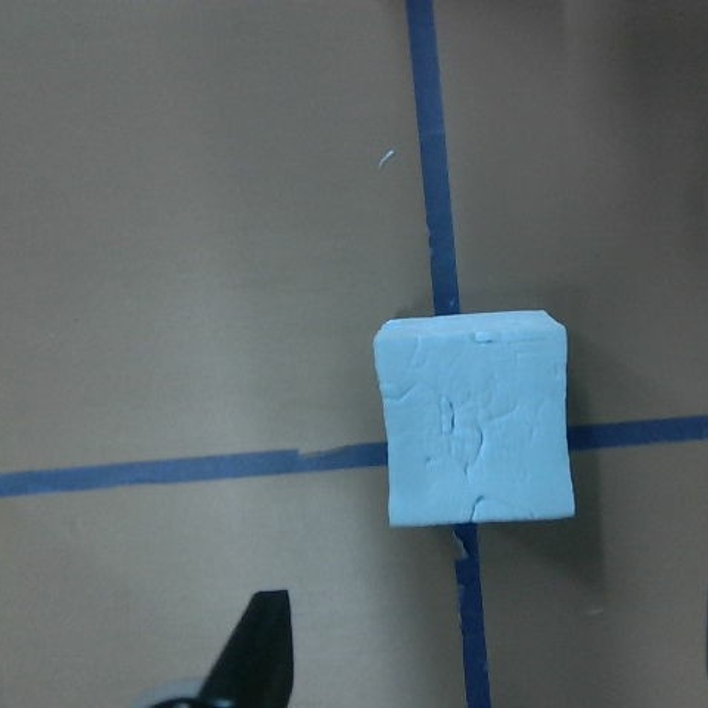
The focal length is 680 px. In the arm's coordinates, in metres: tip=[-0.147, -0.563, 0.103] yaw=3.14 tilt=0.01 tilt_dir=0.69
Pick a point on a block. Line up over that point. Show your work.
Block: at (472, 384)
Going straight down, the gripper lands at: (484, 519)
Error right in the picture: about -0.003 m
Error up in the picture: about 0.043 m
Picture right, in the arm's axes = (cos(yaw), sin(yaw)) = (cos(3.14), sin(3.14)) = (-1.000, 0.002)
Picture up, in the arm's axes = (-sin(yaw), cos(yaw)) = (-0.002, -1.000)
Move = error right * picture right + error up * picture up = -0.003 * (-1.000, 0.002) + 0.043 * (-0.002, -1.000) = (0.003, -0.043) m
Goal = tip + move = (-0.147, -0.563) + (0.003, -0.043) = (-0.144, -0.606) m
Length of the move = sqrt(0.003^2 + (-0.043)^2) = 0.043 m
Lined up already (within 0.02 m)? 0.043 >= 0.02, so no
